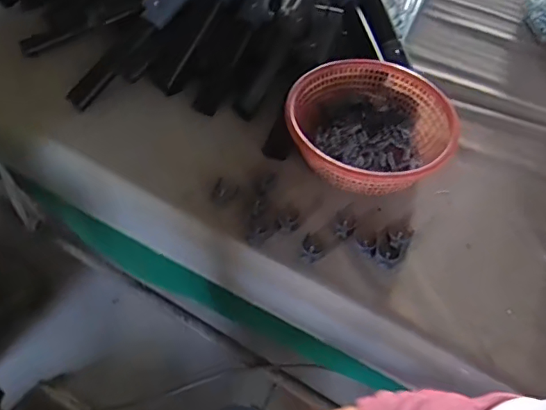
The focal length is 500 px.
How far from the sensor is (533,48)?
1.128 m

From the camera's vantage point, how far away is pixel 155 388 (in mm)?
1423

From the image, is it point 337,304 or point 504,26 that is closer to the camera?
point 337,304

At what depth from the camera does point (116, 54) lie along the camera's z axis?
99.9cm

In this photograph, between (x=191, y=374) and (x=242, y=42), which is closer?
(x=242, y=42)

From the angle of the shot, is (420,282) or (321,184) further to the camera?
(321,184)

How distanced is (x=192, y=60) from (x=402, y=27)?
506mm

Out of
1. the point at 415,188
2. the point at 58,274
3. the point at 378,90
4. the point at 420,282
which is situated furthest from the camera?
the point at 58,274

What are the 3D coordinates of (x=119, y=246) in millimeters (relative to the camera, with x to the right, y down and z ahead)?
(-346, 93, 1119)

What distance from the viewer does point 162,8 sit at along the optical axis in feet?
3.362

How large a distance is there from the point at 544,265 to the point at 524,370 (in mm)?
208

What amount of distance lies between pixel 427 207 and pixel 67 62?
0.836 meters

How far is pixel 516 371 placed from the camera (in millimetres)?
697

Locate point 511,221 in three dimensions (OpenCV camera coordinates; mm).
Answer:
(420, 29, 876)

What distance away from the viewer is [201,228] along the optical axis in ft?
2.775

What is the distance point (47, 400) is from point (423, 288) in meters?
0.982

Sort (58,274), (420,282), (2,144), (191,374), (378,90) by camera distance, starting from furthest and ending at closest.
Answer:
(58,274) > (191,374) > (2,144) > (378,90) > (420,282)

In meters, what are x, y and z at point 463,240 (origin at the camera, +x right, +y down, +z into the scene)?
(0.322, 0.059, 0.839)

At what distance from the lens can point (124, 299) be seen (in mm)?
1482

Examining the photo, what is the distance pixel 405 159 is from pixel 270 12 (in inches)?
17.14

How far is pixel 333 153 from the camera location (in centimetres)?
94.3

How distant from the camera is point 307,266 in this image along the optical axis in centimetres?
79.5
